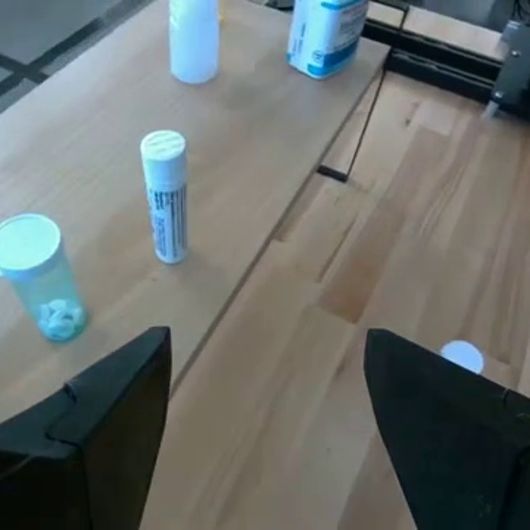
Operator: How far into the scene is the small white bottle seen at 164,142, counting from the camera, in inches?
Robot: About 7.5 in.
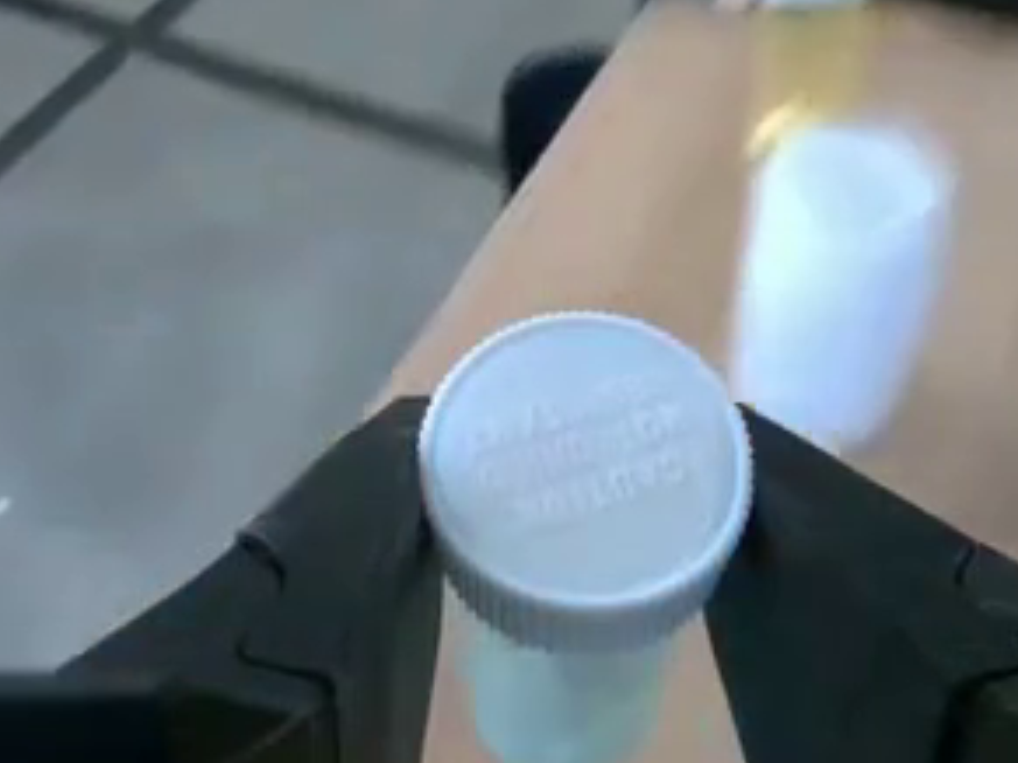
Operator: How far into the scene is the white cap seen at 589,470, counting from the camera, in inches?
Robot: About 3.4 in.
